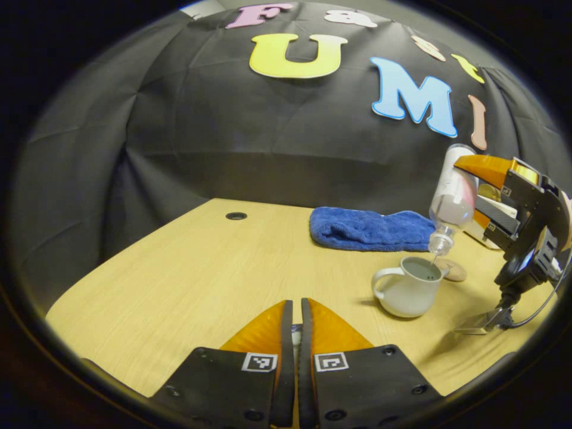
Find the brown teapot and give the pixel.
I can't tell, because I don't see any brown teapot.
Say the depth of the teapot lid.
I can't see the teapot lid here.
